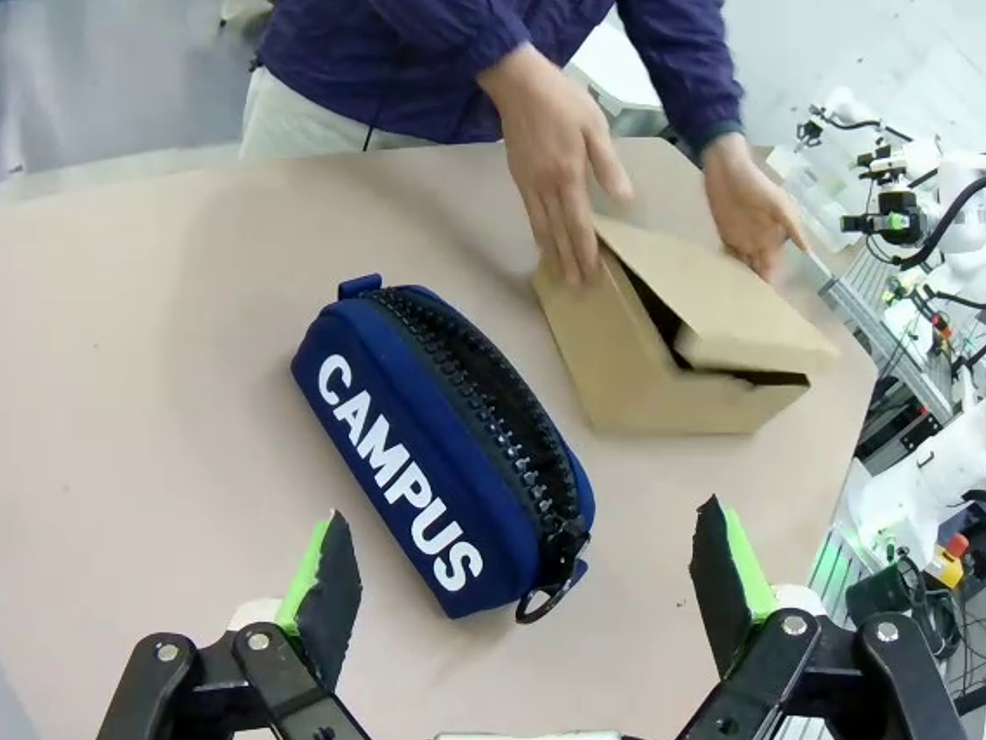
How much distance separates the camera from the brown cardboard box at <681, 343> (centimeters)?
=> 45.9 cm
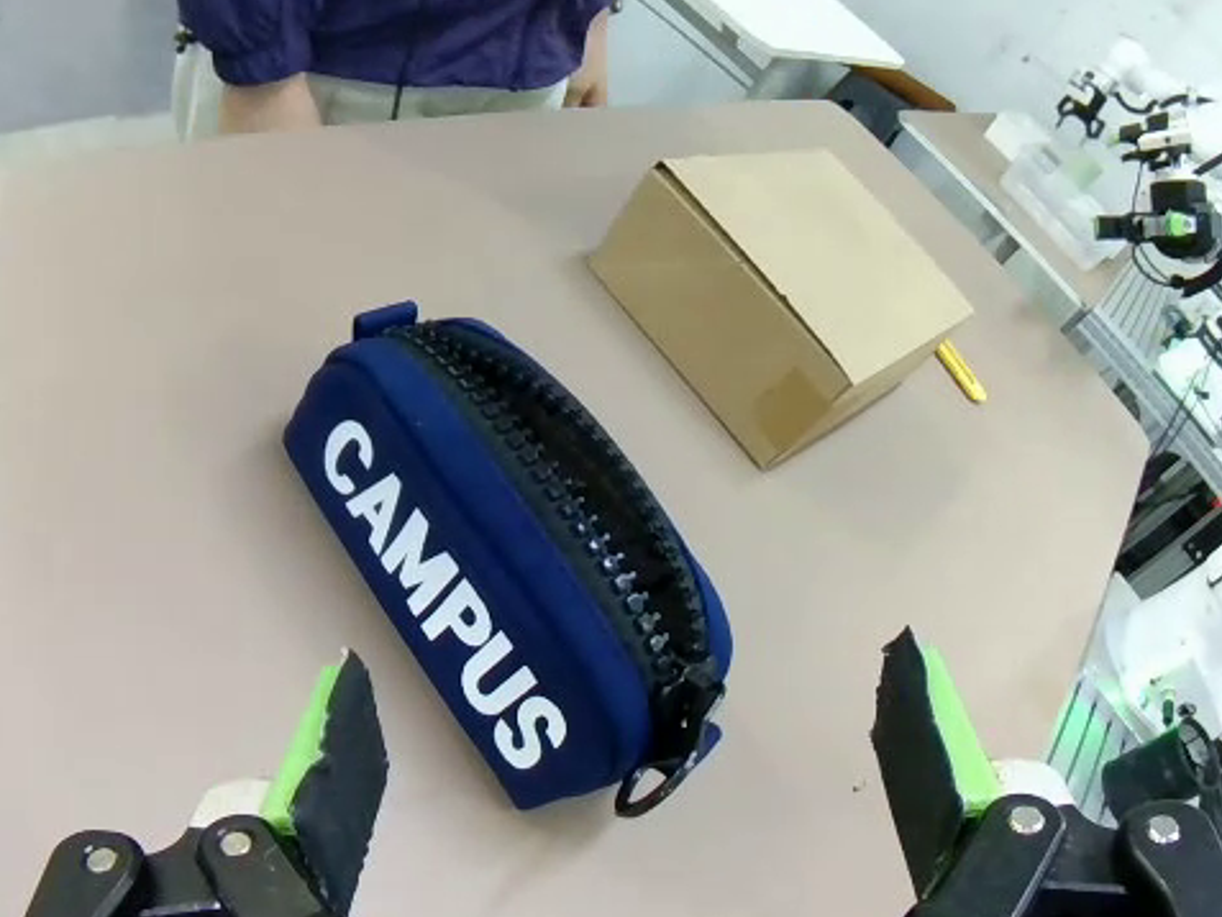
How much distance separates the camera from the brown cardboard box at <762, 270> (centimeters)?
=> 53.1 cm
